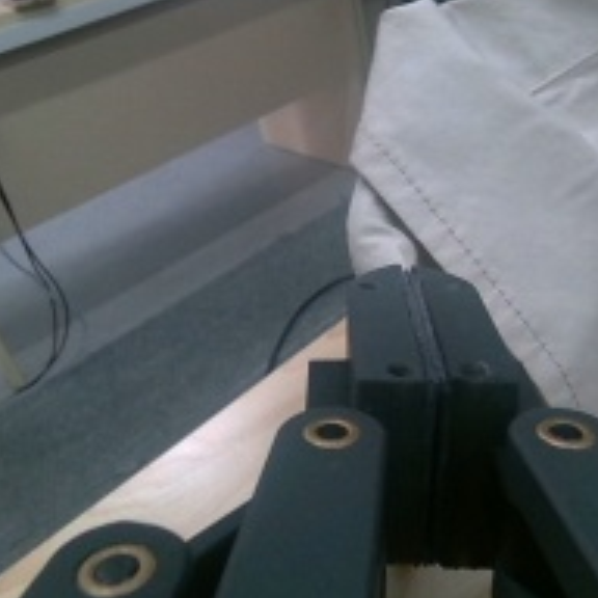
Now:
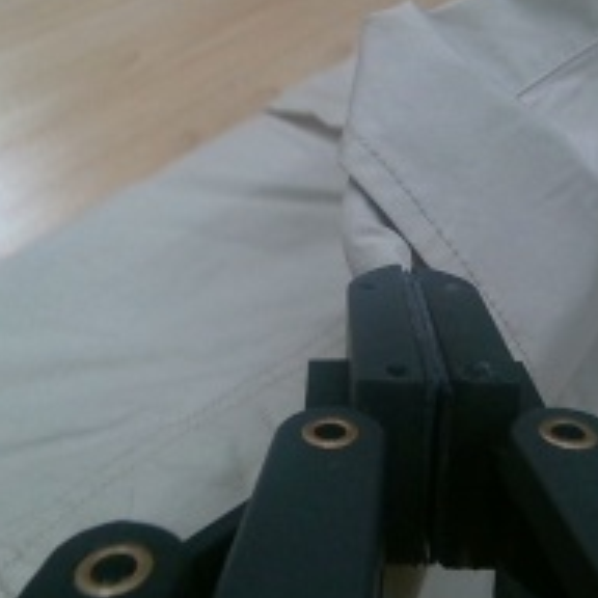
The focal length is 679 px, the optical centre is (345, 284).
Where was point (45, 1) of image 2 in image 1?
hidden
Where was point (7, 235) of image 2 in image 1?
out of view
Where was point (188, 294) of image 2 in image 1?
out of view
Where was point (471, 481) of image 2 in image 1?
on the gripper
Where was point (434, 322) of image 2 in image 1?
on the gripper
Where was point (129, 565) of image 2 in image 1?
on the gripper
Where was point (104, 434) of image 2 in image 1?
out of view
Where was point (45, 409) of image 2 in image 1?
out of view
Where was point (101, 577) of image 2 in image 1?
on the gripper
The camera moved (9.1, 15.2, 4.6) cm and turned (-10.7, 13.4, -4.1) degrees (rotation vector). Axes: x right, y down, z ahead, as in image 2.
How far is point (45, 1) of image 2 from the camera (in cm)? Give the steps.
Match in image 1: hidden, so can't triangulate
Estimated depth ≈ 32.4 cm
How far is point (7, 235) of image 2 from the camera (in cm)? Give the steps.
Match in image 1: out of view, so can't triangulate
Estimated depth ≈ 20.9 cm
